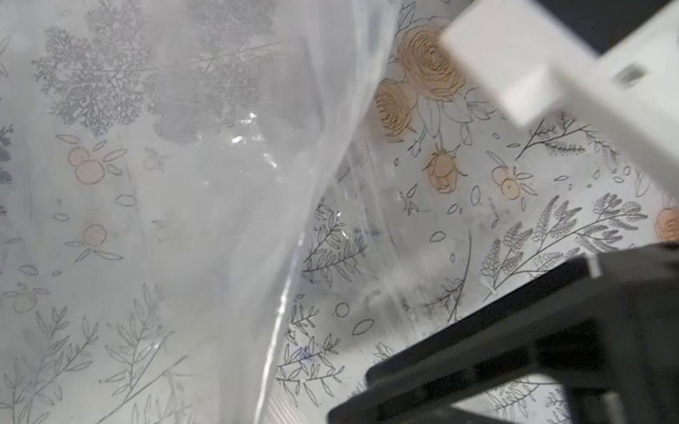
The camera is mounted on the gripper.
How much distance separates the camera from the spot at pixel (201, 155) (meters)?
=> The camera is 0.196 meters from the spot at pixel (201, 155).
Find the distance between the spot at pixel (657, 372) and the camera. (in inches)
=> Roughly 4.2 inches.
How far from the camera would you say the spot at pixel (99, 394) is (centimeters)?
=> Close to 16.3 centimeters.
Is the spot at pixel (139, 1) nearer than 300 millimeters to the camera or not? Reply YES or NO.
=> YES
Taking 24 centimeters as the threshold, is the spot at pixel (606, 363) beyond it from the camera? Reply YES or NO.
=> NO
